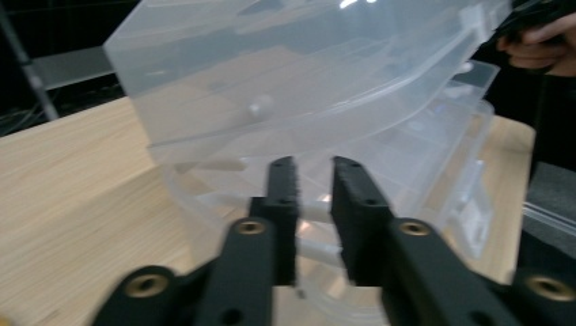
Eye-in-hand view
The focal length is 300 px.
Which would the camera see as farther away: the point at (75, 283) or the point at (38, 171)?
point at (38, 171)
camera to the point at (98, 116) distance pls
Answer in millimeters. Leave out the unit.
462
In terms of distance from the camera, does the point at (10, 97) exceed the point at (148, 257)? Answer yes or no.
Yes.
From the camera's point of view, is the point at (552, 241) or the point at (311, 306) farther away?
point at (552, 241)
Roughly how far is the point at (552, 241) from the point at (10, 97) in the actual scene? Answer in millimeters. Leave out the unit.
2717
